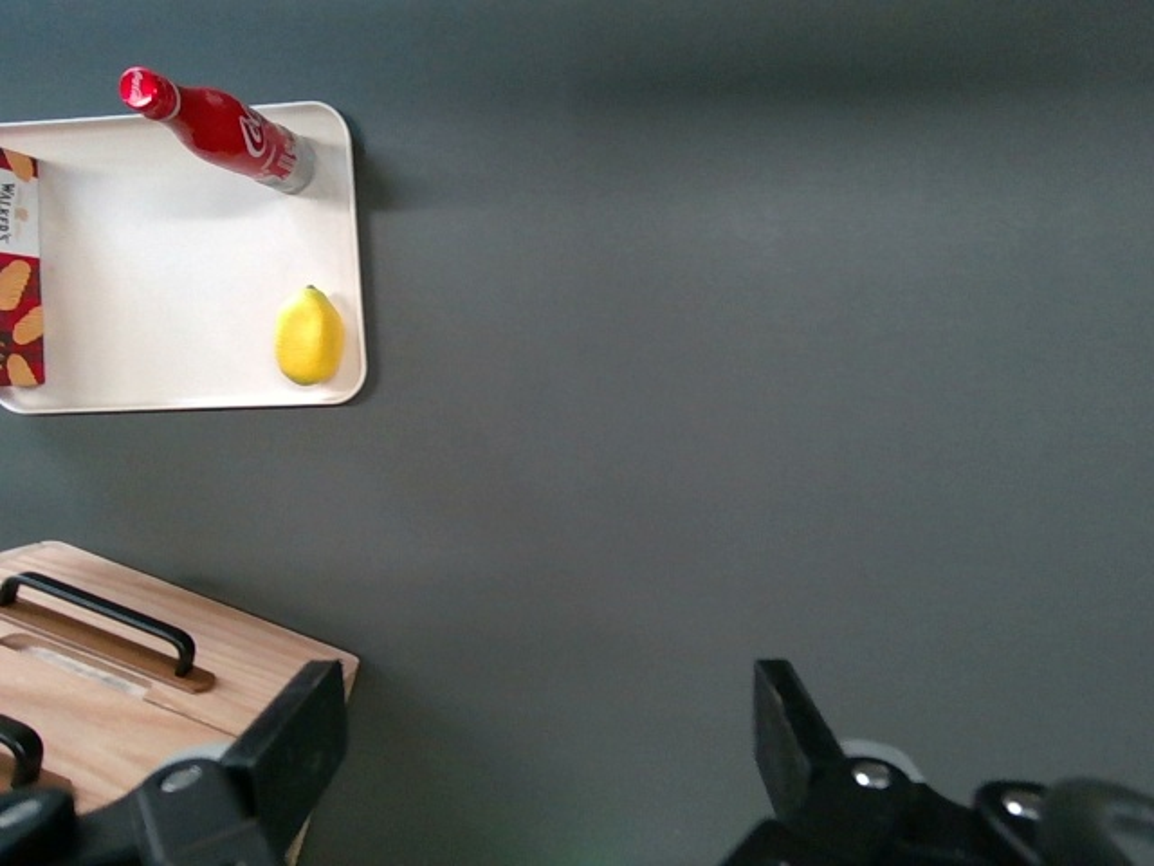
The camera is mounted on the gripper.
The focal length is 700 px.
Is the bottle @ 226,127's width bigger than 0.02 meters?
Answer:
yes
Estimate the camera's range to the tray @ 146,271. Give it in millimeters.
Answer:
about 648 millimeters
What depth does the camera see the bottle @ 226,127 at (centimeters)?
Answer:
about 50.1 centimeters
